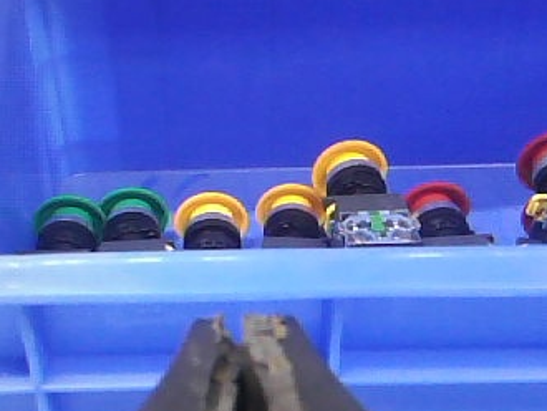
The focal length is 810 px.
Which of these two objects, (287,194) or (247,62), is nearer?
(287,194)

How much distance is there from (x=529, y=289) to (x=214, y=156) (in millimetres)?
350

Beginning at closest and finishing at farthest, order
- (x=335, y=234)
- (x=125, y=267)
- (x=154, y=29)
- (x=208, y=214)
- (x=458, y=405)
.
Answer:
(x=125, y=267), (x=458, y=405), (x=335, y=234), (x=208, y=214), (x=154, y=29)

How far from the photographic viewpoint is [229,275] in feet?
0.540

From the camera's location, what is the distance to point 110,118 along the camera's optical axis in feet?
1.586

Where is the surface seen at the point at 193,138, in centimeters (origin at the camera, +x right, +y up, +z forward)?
(-4.9, 4.1, 49.4)

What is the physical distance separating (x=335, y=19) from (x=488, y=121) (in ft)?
0.383

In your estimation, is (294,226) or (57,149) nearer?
(294,226)

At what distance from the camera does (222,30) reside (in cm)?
45.6

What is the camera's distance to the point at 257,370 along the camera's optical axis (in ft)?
0.329

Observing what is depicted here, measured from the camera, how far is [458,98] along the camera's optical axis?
1.598 feet

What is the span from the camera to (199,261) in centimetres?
16.7

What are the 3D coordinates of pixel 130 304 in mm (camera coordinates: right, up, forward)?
(-30, -20, 167)

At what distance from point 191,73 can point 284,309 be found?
31.8 cm

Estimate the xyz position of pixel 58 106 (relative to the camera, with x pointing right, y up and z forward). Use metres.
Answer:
(-0.126, 0.058, 0.470)

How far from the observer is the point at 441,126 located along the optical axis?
49.7 centimetres

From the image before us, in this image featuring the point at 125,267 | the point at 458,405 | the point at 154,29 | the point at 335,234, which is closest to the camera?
the point at 125,267

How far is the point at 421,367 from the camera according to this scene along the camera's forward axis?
181mm

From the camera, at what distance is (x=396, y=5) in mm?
452

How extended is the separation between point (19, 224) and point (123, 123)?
10.8 centimetres

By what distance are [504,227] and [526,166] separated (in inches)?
1.96

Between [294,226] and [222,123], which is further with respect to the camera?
[222,123]

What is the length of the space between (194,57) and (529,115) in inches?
8.03
